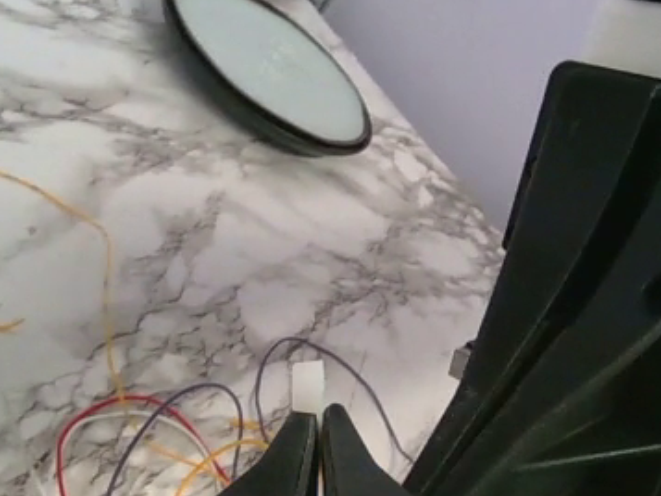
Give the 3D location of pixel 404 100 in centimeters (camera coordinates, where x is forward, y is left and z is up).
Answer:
(90.0, -8.9, 17.5)

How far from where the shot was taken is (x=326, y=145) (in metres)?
0.577

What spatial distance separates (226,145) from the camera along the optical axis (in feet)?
1.757

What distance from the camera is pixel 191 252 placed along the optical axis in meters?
0.430

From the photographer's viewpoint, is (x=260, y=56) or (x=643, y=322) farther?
(x=260, y=56)

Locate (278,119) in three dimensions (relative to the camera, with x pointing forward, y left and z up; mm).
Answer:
(554, 39, 94)

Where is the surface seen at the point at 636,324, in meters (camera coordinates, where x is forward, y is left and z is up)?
(0.144, -0.061, -0.015)

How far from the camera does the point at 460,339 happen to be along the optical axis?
1.857ft

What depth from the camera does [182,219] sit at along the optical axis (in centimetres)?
44.5

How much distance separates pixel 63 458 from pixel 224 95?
321 mm

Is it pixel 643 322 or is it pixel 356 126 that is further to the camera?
pixel 356 126

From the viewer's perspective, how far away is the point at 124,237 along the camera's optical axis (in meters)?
0.403

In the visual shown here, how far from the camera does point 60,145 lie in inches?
16.50

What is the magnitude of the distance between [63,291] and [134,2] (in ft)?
1.052

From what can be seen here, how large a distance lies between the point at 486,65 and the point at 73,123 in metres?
0.532

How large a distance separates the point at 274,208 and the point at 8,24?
0.203m

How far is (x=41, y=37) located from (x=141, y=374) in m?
0.253

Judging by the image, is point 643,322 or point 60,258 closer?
point 643,322

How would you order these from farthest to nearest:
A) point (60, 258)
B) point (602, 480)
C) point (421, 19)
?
point (421, 19) > point (60, 258) > point (602, 480)

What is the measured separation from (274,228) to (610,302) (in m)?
0.368

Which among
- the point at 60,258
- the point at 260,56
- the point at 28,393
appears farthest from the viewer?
the point at 260,56

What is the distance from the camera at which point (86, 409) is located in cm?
31.3

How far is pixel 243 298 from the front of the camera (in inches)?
17.00
